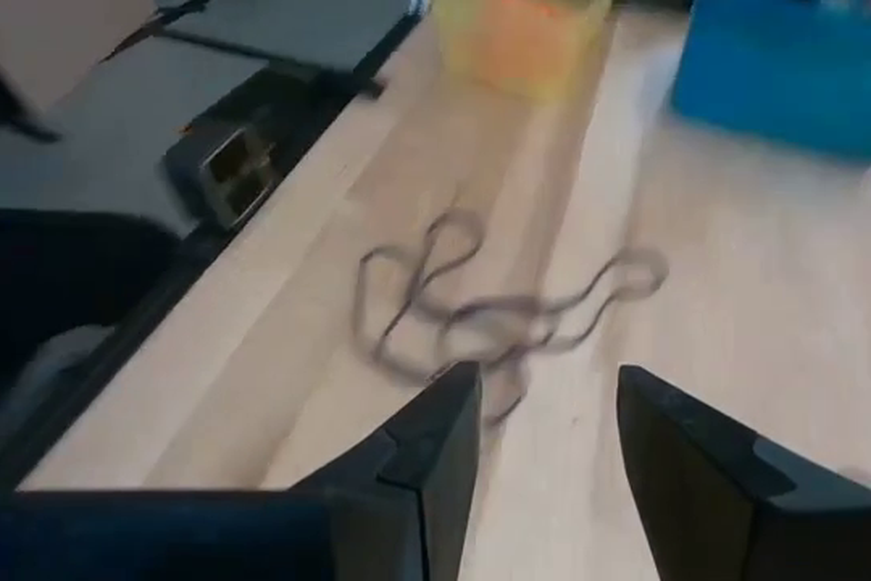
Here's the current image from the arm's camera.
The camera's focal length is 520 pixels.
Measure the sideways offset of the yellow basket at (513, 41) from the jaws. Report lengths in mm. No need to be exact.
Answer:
It's 5 millimetres left.
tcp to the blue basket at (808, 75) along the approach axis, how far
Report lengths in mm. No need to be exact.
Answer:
Something like 306 millimetres.
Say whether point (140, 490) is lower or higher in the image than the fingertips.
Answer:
Point (140, 490) is lower in the image.
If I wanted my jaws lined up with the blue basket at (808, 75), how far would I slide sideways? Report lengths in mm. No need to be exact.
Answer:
Best guess: 206 millimetres right.
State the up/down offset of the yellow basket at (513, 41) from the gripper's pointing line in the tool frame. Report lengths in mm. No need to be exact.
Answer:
97 millimetres up in the wrist view.
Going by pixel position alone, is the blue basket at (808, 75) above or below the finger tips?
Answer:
In the photo, the blue basket at (808, 75) is above the finger tips.
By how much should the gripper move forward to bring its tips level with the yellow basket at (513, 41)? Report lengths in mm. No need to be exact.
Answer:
Around 352 millimetres forward.
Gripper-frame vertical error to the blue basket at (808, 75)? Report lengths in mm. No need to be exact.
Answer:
The blue basket at (808, 75) is 72 millimetres up.
